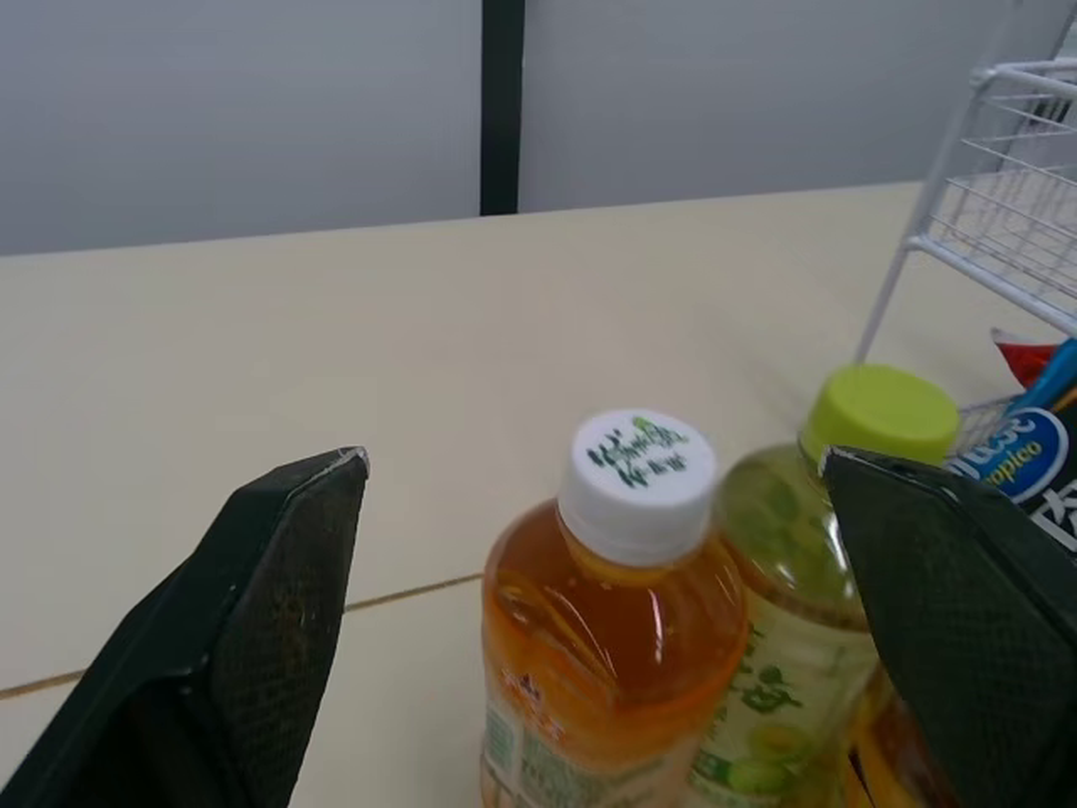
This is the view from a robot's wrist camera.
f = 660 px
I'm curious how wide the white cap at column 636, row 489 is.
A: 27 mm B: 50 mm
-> A
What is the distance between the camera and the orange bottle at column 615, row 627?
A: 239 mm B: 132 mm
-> B
